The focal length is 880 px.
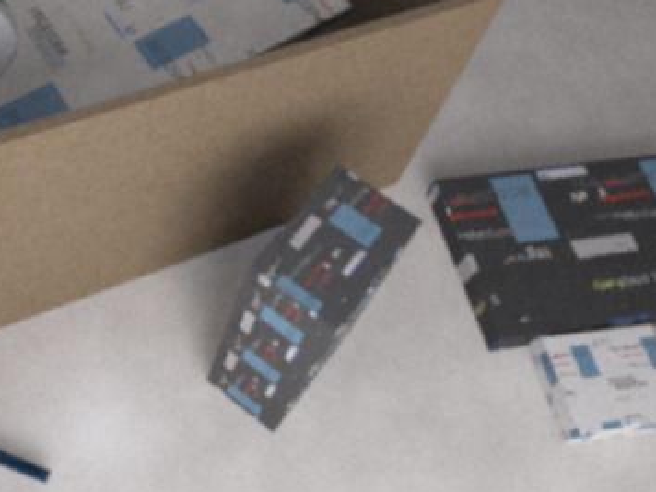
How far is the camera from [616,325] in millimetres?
718

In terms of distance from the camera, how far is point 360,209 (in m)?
0.516

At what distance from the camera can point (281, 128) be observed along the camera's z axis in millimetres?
567

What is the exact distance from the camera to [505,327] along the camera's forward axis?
0.684 meters

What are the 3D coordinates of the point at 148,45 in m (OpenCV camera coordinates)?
(-0.117, -0.132, 0.560)

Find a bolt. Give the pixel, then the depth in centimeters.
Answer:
(4,459), 55.0 centimeters

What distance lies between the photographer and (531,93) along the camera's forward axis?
0.846 meters

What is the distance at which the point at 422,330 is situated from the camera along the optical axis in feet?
2.270

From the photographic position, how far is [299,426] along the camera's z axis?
628mm

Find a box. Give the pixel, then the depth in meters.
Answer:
[586, 249], 0.739 meters

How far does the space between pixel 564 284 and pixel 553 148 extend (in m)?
0.155

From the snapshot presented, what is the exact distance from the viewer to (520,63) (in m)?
0.862

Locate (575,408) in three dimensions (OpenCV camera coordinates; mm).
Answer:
(171, 113, 662)
